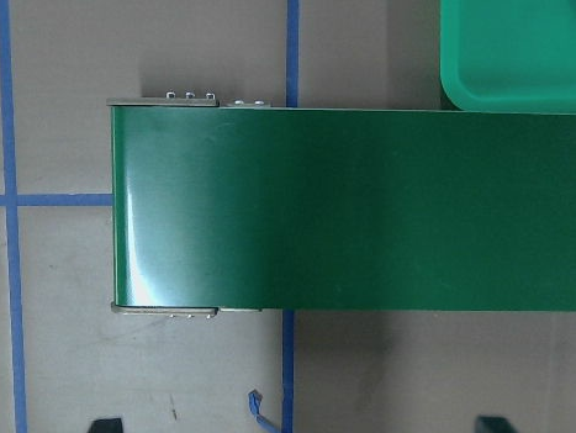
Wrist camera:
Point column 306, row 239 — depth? around 42.5 cm
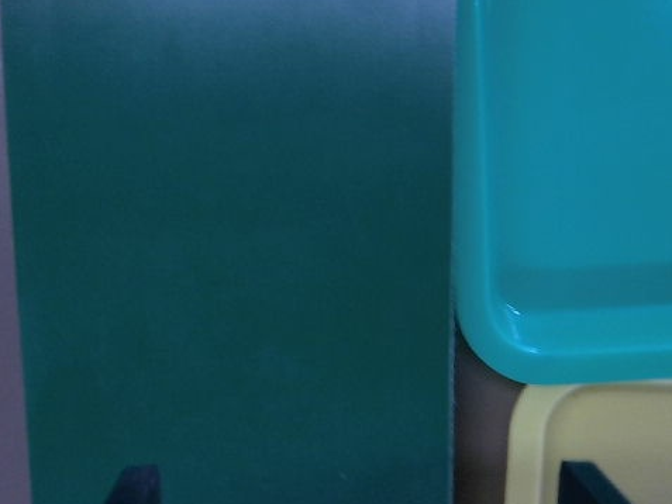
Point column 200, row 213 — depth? around 21.4 cm
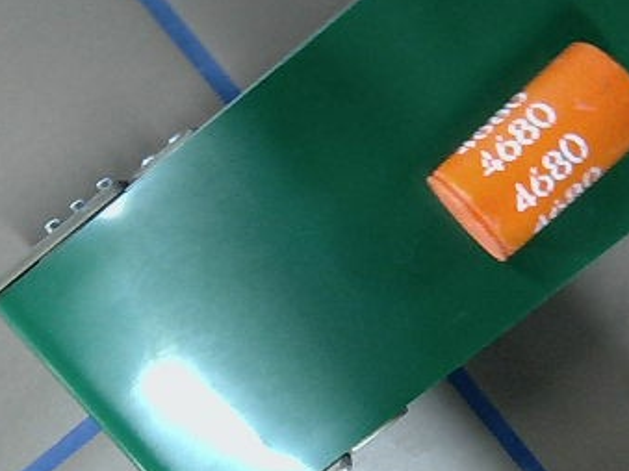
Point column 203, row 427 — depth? around 37.8 cm
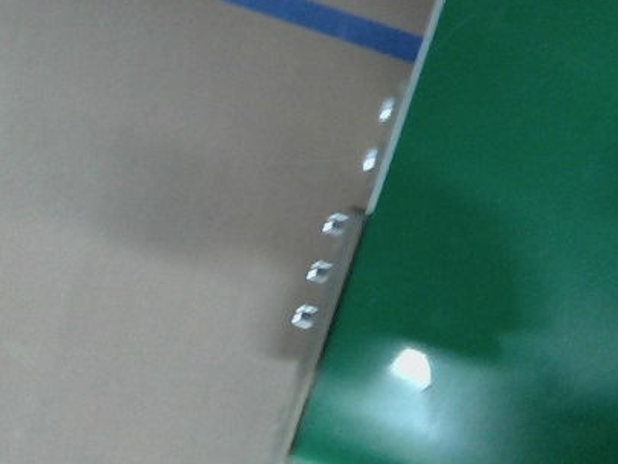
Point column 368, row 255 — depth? around 19.5 cm
